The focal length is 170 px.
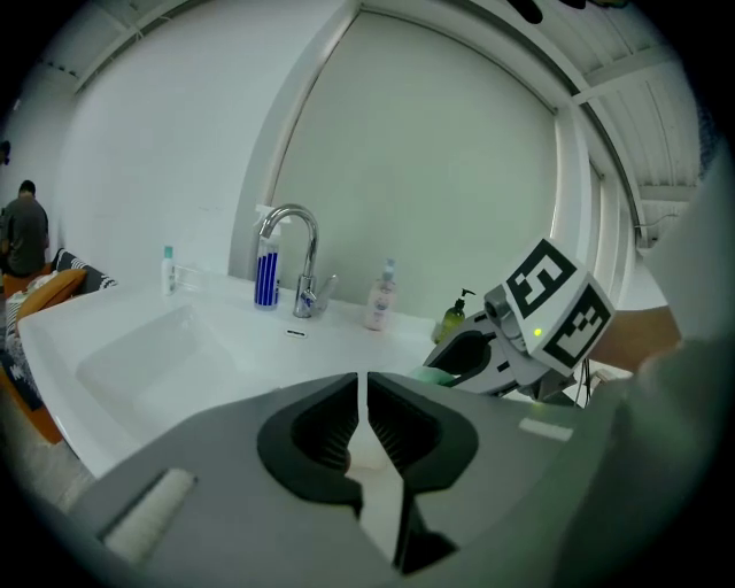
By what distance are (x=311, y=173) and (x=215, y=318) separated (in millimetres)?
574

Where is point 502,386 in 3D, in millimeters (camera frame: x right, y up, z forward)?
(114, -79, 108)

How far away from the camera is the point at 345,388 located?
0.086 m

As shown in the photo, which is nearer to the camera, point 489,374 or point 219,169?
point 489,374

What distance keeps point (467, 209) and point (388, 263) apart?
554 mm

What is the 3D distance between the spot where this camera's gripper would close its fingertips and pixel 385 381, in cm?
2.2

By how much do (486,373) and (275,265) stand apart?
1.381ft

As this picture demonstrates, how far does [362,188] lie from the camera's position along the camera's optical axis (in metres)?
0.599

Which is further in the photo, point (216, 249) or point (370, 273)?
point (370, 273)

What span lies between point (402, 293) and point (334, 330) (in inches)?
15.80

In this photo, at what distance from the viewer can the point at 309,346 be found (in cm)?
39.6

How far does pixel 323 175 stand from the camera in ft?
1.864

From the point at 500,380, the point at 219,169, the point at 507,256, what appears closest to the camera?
the point at 500,380

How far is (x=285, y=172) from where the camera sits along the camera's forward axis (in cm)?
54.6

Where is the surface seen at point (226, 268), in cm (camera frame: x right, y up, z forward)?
(-41.2, 6.7, 44.7)

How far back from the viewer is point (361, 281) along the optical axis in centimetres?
69.0

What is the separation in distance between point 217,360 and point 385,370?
16.83 inches

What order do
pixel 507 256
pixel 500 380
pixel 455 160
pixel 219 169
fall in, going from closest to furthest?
pixel 500 380
pixel 219 169
pixel 455 160
pixel 507 256

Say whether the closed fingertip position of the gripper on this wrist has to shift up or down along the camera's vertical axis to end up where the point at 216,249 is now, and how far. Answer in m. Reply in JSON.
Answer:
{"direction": "up", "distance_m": 0.176}

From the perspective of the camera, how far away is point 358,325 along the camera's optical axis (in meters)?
0.467

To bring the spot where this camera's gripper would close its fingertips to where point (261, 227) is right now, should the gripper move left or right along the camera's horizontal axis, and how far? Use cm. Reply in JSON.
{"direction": "left", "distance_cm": 18.8}

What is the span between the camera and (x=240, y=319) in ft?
1.196

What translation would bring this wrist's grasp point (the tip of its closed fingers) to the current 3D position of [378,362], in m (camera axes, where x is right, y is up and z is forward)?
(0.033, -0.132, 0.313)

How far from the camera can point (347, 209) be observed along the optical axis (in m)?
0.613

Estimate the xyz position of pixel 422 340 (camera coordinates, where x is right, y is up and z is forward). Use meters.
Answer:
(0.182, -0.154, 0.502)

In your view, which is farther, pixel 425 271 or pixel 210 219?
pixel 425 271

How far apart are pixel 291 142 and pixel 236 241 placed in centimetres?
43.5
